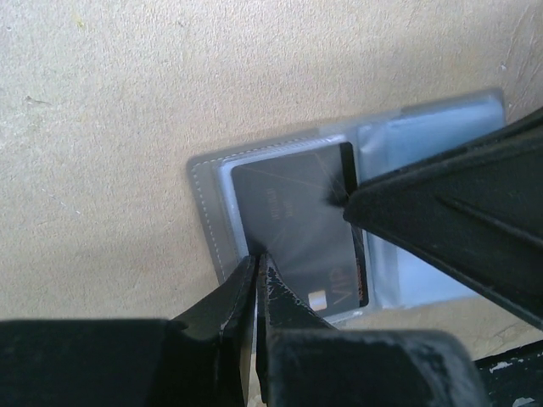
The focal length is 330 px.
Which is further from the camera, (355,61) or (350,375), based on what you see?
(355,61)

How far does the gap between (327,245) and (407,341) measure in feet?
0.41

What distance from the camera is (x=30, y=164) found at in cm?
12.7

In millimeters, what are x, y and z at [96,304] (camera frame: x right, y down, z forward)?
(-80, 44, 147)

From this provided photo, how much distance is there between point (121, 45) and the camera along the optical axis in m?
0.12

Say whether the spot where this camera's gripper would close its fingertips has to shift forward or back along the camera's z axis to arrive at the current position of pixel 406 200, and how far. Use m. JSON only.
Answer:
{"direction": "back", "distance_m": 0.023}

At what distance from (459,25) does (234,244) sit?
14.6cm

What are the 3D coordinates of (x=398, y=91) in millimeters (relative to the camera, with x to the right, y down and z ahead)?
(57, -54, 154)

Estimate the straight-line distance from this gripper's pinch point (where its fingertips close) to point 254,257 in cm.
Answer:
1.3

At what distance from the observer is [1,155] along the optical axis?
0.12 metres

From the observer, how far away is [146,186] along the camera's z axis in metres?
0.14

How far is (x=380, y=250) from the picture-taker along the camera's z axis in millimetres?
166

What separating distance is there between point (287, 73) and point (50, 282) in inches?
5.32

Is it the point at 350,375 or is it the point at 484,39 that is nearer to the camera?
the point at 350,375

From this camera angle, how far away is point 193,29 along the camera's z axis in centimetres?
12.8

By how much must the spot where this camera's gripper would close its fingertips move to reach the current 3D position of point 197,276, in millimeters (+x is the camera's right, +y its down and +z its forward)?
(-29, 8, 6)

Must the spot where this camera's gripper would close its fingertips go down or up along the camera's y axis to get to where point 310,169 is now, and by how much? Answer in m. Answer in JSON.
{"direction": "up", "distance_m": 0.041}

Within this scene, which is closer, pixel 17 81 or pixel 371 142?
pixel 17 81

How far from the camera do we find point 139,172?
137 mm

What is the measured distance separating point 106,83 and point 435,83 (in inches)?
5.74

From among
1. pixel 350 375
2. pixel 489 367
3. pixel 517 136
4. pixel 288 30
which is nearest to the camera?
pixel 350 375

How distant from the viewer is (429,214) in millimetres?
122

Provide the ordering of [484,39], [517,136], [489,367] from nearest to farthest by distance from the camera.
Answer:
[517,136], [484,39], [489,367]

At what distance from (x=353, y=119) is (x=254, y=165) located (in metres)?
0.05

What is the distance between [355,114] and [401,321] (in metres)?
0.12

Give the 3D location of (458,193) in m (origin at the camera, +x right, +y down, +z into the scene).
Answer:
(0.064, -0.004, 0.115)

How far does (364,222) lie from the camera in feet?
0.43
